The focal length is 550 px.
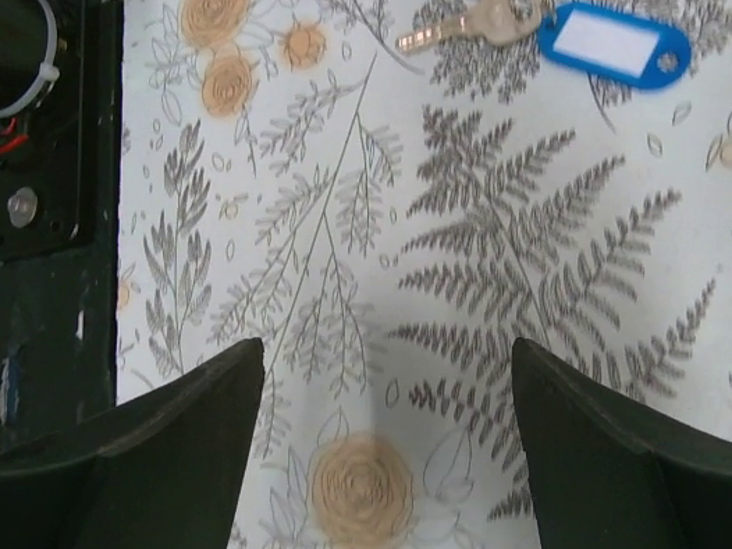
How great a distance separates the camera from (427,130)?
0.197 meters

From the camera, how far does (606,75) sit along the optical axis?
17.2cm

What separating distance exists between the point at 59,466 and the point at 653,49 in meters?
0.187

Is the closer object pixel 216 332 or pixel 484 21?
pixel 484 21

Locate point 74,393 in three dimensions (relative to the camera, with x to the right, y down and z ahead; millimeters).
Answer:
(-132, 54, 252)

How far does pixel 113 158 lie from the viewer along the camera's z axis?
0.869 ft

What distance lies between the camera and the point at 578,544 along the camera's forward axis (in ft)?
0.306

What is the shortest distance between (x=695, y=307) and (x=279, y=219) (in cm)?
14.8

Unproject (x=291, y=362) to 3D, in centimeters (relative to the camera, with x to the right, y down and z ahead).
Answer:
(-2.8, 3.3, 20.6)

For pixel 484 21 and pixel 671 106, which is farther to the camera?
pixel 484 21

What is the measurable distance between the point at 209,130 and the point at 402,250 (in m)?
0.107

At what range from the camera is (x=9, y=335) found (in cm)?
27.6

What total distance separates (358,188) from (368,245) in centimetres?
2.2

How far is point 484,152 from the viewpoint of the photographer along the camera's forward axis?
187 millimetres

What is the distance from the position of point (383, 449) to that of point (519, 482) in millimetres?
46

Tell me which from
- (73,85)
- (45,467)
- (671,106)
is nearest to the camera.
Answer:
(45,467)

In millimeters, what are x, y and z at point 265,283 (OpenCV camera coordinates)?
(-39, 4, 216)

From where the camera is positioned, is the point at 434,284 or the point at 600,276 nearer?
the point at 600,276

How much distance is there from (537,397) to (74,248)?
0.774 feet

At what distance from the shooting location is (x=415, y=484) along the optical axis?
0.180 m

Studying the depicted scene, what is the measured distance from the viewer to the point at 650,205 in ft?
0.533

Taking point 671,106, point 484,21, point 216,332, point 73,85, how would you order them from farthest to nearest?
point 73,85
point 216,332
point 484,21
point 671,106

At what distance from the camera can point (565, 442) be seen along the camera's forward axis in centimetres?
10.0
